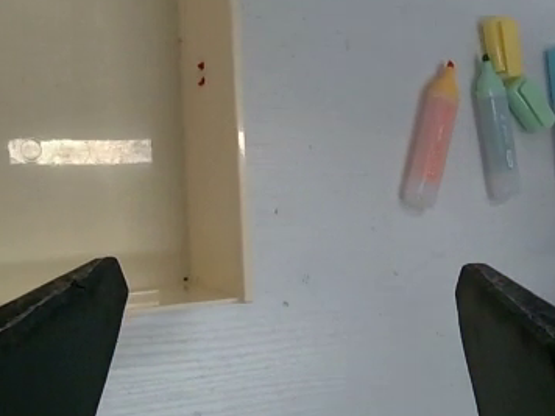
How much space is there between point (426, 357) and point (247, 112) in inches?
7.96

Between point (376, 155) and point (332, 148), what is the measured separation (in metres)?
0.03

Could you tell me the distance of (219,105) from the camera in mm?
296

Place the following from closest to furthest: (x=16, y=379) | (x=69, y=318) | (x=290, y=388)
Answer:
(x=16, y=379), (x=69, y=318), (x=290, y=388)

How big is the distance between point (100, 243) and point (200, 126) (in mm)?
79

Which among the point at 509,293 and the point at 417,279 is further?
the point at 417,279

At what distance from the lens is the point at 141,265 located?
1.079 feet

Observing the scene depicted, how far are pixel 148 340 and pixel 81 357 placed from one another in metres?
0.21

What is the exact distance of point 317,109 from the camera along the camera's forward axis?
0.38 metres

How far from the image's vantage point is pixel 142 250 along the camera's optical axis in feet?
1.08

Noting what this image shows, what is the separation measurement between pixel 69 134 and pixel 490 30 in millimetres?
296

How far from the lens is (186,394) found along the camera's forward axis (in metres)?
0.34

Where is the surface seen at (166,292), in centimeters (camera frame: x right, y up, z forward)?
(-5.9, -4.5, 33.0)

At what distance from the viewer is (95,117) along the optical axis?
32.1 cm

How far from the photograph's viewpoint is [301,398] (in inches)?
14.49

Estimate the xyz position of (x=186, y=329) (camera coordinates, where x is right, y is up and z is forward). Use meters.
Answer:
(-0.050, -0.067, 0.340)

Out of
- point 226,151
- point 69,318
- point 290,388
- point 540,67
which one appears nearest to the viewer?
point 69,318

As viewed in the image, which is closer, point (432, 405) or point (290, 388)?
point (290, 388)

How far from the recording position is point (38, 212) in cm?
30.8

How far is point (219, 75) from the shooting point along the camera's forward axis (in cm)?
29.4

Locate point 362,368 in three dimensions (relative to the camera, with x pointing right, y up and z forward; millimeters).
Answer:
(54, -102, 387)

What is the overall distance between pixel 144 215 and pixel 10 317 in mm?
225

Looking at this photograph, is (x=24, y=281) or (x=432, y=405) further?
(x=432, y=405)
